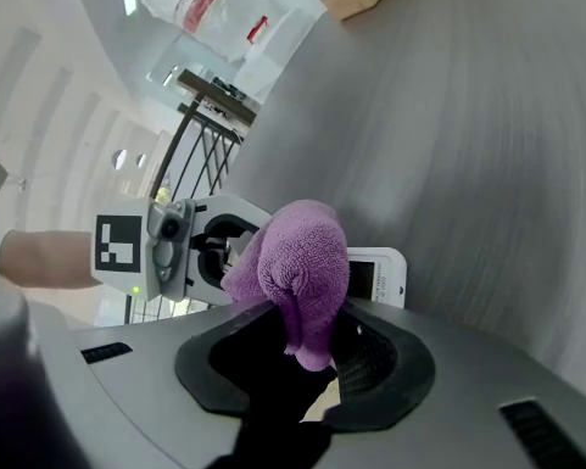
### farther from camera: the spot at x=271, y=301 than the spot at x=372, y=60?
No

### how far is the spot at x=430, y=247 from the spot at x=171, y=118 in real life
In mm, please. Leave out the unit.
4999

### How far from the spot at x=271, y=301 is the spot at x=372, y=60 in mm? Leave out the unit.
297

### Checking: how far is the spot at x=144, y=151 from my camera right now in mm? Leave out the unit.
3603

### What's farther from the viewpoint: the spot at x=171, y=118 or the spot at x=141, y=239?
spot at x=171, y=118

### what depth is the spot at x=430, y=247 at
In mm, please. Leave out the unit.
101

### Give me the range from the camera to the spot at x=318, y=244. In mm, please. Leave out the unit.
90

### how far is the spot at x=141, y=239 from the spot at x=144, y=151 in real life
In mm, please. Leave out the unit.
5339

